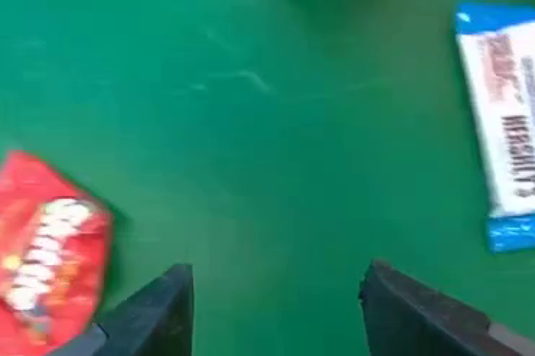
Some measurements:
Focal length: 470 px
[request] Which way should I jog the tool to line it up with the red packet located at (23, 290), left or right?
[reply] Left.
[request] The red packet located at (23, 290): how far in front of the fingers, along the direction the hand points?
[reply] 66 mm.
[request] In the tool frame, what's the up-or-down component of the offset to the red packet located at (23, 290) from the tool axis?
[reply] Down: 43 mm.
